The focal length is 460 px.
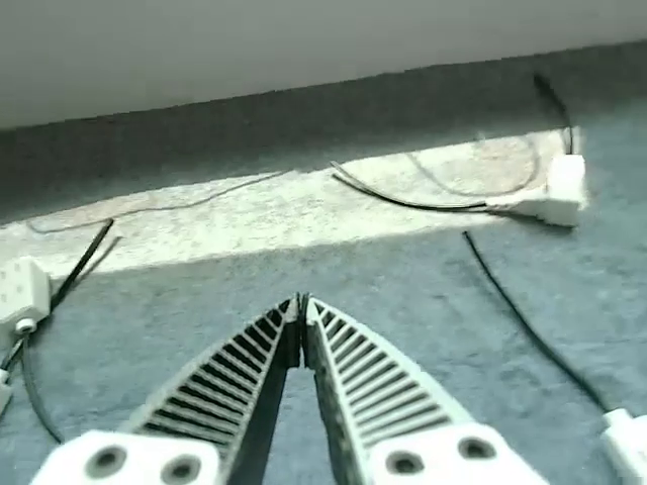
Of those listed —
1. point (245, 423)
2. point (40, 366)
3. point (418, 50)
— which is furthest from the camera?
point (418, 50)

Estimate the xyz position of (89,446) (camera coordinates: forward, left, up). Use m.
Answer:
(0.073, 0.037, -0.032)

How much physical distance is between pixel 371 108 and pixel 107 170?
0.242 meters

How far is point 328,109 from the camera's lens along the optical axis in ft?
1.387

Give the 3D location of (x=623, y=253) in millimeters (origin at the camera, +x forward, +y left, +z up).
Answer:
(310, -202, -7)

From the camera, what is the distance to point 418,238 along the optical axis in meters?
0.330

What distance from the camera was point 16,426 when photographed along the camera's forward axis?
28.0cm

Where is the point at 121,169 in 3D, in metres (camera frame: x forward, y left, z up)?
(0.403, 0.178, 0.064)

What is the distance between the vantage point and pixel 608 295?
29.2cm

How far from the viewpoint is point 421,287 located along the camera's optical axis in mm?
307

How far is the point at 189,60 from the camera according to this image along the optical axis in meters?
0.407

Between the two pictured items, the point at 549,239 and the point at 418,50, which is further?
the point at 418,50

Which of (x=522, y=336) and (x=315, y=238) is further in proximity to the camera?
(x=315, y=238)

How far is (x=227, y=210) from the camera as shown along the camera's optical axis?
1.190 feet

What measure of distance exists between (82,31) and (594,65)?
454 millimetres

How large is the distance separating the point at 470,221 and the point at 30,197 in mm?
365

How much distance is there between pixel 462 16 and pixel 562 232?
0.217 metres

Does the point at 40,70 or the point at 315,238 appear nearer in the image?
the point at 315,238

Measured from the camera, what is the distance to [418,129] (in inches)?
15.69

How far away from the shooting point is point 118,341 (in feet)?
1.004

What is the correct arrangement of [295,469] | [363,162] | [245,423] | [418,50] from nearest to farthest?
[245,423]
[295,469]
[363,162]
[418,50]

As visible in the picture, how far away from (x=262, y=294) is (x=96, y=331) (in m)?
0.115

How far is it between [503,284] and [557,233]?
2.36 inches
